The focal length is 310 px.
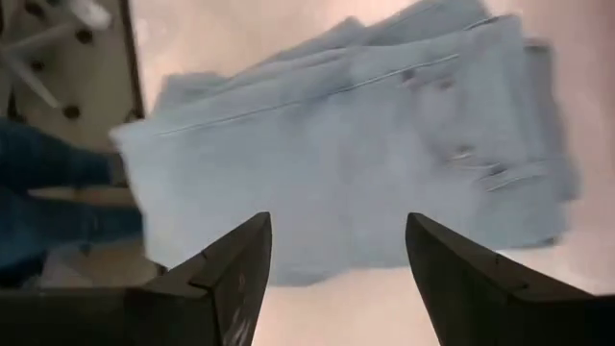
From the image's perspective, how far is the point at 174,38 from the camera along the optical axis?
0.456m

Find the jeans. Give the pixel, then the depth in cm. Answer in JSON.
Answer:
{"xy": [356, 145], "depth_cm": 34.8}

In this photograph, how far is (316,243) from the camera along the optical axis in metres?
0.372

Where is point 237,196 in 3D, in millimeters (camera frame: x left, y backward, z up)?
(87, -374, -26)

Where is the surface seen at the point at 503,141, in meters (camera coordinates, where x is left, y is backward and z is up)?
(-0.194, -0.310, 0.034)

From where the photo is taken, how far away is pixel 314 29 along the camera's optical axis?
1.299 ft

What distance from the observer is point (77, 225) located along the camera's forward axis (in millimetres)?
978

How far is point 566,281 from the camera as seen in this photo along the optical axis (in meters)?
0.316

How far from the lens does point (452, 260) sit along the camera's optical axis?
76 millimetres

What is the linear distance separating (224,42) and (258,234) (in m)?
0.415

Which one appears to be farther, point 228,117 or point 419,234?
point 228,117

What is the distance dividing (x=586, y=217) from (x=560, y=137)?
0.085 m

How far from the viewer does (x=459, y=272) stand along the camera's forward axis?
73mm

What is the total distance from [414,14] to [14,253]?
1.068 m

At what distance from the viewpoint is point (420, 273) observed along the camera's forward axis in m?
0.094

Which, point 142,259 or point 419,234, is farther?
point 142,259

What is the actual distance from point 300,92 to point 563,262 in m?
0.331

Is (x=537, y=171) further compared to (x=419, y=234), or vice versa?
(x=537, y=171)
